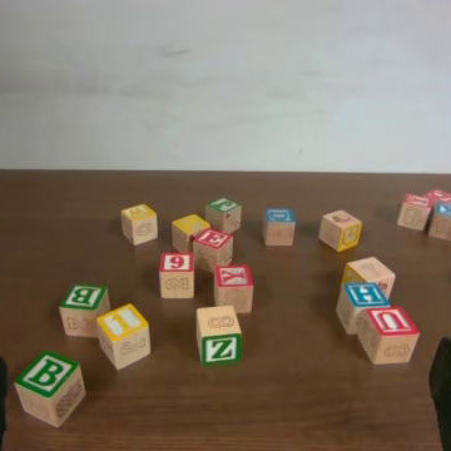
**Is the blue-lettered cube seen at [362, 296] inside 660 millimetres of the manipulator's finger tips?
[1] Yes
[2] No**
1

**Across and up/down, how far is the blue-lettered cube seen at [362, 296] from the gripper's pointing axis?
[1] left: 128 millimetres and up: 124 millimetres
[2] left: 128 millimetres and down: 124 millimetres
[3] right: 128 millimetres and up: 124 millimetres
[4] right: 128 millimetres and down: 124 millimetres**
4

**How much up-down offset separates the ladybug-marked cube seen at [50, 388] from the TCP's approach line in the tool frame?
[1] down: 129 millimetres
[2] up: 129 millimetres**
1

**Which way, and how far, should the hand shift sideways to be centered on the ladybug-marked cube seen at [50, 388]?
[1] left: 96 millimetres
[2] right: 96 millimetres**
1

